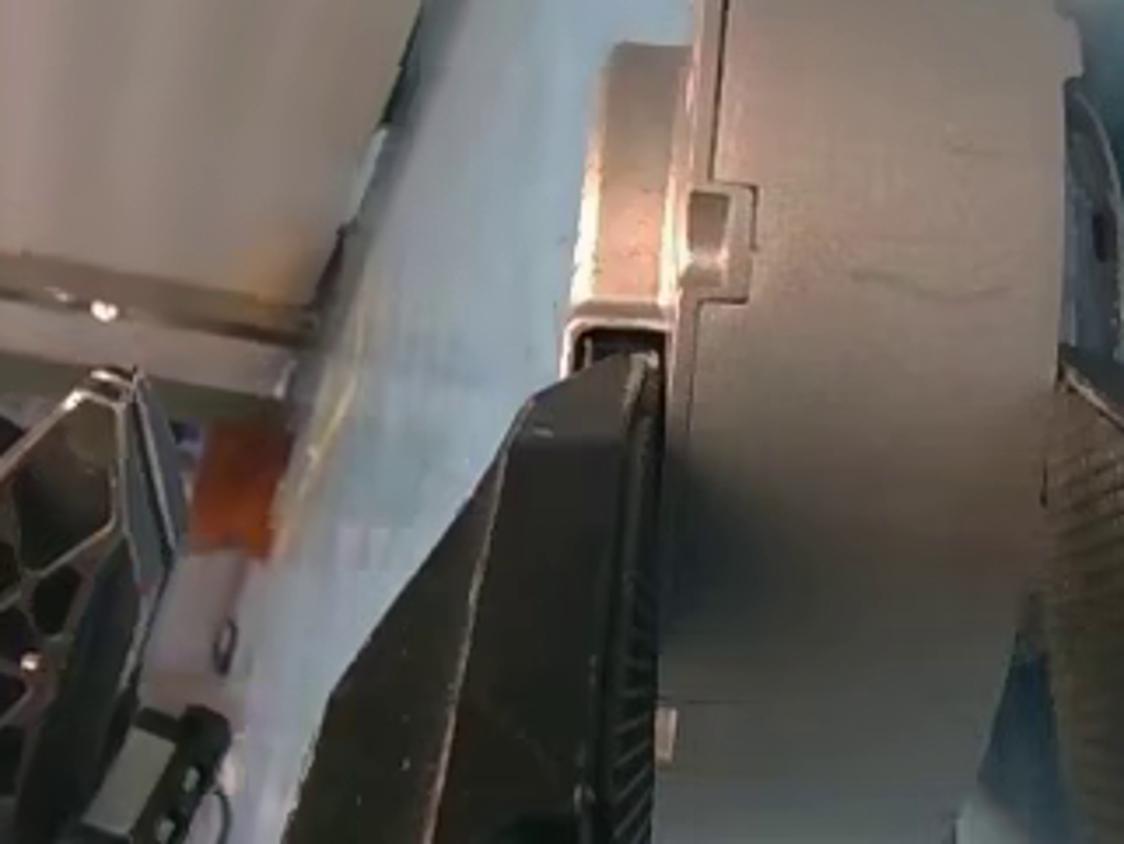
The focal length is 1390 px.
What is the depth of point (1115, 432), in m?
0.08
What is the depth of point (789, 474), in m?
0.09
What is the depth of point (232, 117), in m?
0.91
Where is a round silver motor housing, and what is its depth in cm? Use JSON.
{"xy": [821, 218], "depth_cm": 9.4}
